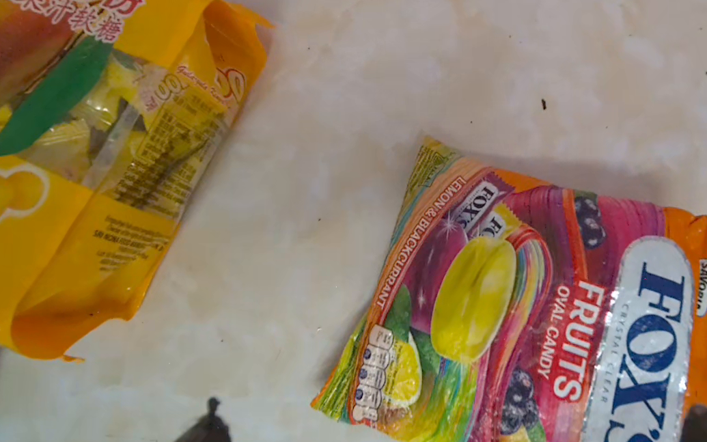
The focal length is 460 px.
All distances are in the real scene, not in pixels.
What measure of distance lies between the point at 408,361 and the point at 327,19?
0.577 feet

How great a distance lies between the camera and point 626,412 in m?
0.171

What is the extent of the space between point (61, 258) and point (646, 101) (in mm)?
277

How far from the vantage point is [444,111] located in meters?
0.243

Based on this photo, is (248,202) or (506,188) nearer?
(506,188)

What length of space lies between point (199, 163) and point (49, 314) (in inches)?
2.92

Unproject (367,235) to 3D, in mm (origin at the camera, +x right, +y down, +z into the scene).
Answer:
(9, 6, 241)

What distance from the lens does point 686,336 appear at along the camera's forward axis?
0.556 ft

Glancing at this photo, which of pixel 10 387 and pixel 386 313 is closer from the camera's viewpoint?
pixel 386 313

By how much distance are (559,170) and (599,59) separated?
0.225 feet

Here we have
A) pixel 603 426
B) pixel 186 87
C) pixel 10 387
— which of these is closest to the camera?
pixel 603 426

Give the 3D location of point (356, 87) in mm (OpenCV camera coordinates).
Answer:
(3, -69, 251)

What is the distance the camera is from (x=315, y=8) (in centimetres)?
26.0

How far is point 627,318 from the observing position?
0.575 feet

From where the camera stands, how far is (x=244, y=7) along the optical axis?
25.4 cm

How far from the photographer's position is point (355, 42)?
0.254m

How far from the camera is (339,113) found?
0.821 feet

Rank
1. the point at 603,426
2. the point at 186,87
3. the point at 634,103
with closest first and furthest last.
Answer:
the point at 603,426 < the point at 186,87 < the point at 634,103

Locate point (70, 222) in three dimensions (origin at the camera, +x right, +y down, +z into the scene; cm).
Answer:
(-9.6, -0.1, 18.8)

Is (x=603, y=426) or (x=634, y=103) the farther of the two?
(x=634, y=103)

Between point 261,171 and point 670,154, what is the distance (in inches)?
8.75

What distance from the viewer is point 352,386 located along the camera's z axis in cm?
21.7

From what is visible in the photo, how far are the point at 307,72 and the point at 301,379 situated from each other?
147 mm
